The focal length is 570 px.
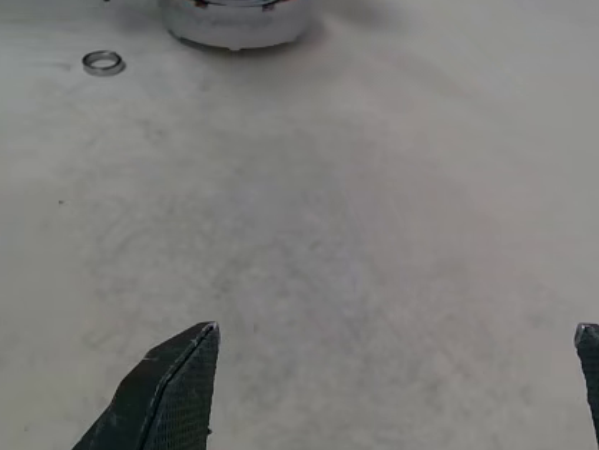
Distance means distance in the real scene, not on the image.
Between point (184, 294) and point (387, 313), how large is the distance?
68mm

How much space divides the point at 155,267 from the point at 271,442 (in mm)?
74

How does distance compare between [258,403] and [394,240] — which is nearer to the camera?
[258,403]

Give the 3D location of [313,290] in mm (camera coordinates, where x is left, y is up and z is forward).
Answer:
(-5, -22, 193)

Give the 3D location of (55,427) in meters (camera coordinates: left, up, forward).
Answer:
(0.065, -0.054, 0.150)

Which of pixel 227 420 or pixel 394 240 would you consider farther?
pixel 394 240

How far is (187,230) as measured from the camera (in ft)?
0.684

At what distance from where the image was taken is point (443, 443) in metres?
0.155

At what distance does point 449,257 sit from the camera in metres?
0.211

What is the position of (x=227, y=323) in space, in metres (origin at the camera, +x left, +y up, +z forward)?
(0.023, -0.031, 0.179)

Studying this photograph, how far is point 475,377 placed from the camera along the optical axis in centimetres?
17.2

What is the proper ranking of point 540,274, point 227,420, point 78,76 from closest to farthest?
point 227,420
point 540,274
point 78,76

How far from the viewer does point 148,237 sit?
0.204 metres

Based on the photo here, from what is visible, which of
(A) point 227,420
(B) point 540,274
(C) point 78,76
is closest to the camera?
(A) point 227,420

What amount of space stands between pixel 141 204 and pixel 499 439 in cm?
14.9

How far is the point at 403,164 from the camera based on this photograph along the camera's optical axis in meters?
0.252

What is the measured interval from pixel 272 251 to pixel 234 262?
1.5 centimetres

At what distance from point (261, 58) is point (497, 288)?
18.4cm

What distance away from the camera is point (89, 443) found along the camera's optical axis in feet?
0.229

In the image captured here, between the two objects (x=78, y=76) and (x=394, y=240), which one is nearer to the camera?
(x=394, y=240)

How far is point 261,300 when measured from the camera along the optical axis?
18.8 centimetres

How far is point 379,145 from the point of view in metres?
0.261

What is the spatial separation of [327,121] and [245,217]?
80mm
